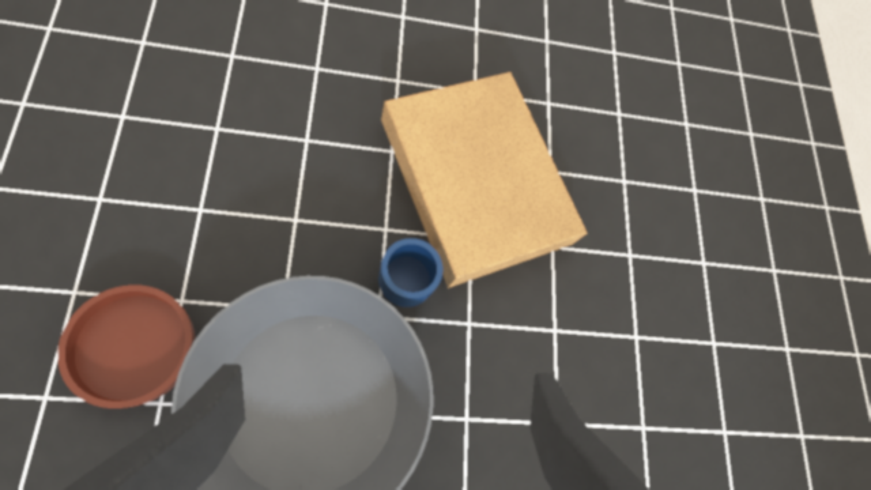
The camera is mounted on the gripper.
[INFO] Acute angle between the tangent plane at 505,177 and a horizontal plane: 0 deg
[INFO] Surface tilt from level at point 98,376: 0 deg
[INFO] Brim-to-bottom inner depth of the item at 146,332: 0.9 cm
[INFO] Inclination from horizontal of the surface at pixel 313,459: 0 deg
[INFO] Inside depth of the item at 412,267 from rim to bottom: 2.4 cm
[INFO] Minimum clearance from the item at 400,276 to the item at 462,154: 0.5 cm
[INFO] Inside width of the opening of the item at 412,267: 2.9 cm
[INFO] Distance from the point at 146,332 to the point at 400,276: 14.5 cm
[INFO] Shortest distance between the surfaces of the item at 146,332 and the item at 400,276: 10.6 cm
